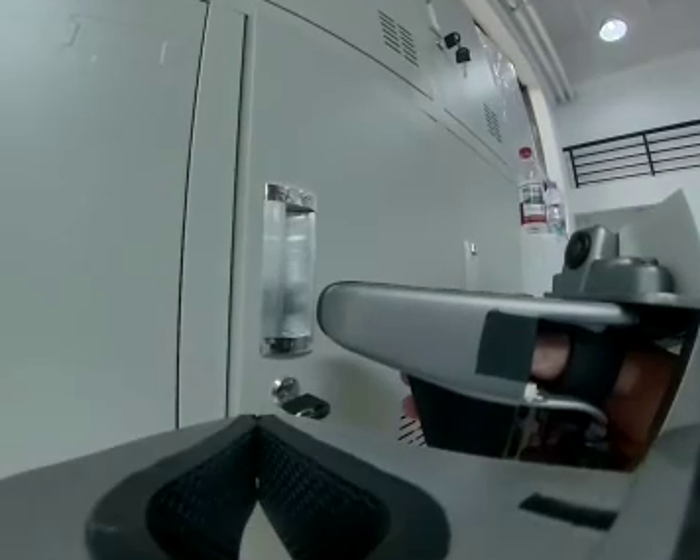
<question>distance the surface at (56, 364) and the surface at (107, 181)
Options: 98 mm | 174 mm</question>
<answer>98 mm</answer>
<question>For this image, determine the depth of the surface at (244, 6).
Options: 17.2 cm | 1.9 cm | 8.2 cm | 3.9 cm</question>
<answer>17.2 cm</answer>
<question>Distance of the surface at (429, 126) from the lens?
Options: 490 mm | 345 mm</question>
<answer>345 mm</answer>
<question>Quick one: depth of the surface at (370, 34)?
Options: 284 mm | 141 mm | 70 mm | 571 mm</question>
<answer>284 mm</answer>
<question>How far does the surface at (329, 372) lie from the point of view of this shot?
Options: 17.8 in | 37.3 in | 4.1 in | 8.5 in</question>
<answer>8.5 in</answer>
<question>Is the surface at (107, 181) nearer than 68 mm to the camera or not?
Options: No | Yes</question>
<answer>No</answer>
